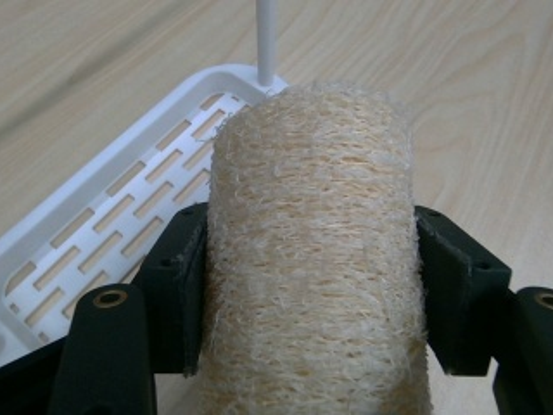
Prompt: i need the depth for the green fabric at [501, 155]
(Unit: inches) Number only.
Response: Not visible.

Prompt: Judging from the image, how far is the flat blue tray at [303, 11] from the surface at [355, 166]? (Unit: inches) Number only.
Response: Not in the image.

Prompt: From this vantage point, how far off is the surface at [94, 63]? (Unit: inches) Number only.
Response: 8.1

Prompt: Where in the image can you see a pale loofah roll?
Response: [313, 251]

